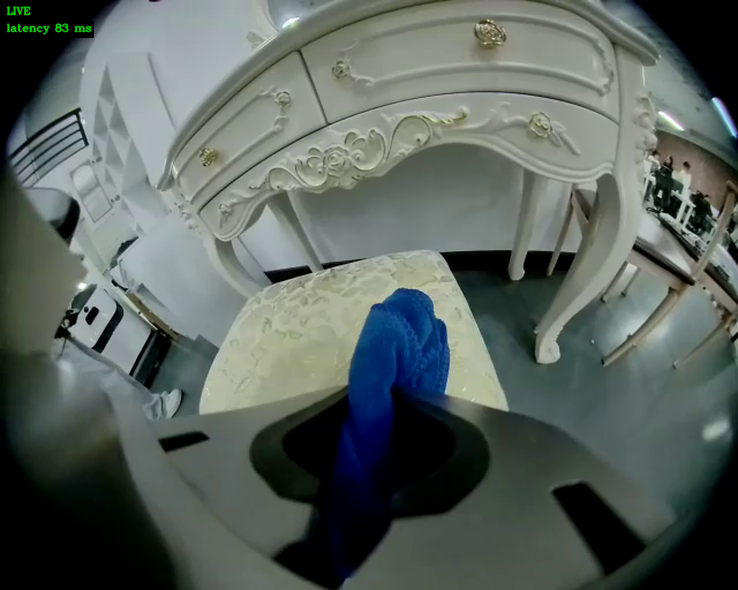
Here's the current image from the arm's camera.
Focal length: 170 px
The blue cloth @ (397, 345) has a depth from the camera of 9.9 centimetres.
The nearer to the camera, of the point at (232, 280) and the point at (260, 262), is the point at (232, 280).
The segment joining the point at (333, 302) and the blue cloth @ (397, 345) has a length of 11.6 centimetres.
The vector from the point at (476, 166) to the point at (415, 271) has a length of 56.0 centimetres.
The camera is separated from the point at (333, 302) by 19.6 centimetres.
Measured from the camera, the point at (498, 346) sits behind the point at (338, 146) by 32.9 centimetres.
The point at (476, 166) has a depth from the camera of 44.1 centimetres.
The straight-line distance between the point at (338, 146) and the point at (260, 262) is 113.6 centimetres.
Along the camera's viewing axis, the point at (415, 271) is 19.8 centimetres out.
